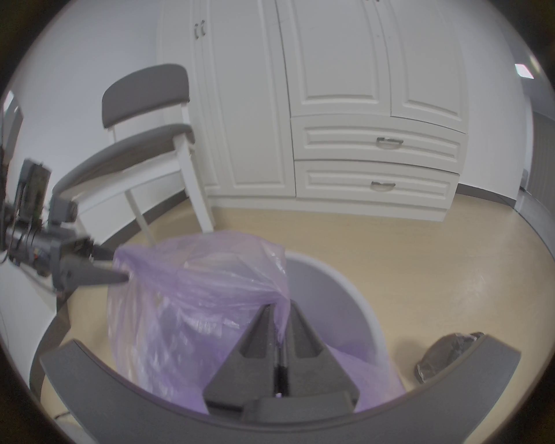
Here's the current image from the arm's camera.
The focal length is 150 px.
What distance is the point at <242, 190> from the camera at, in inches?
31.9 inches
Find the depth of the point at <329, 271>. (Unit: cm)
15.9 centimetres
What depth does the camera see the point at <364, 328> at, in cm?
10.8 centimetres
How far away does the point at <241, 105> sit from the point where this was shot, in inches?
21.9 inches
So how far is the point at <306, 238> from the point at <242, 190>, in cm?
44.9 centimetres
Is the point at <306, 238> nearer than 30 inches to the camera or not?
Yes
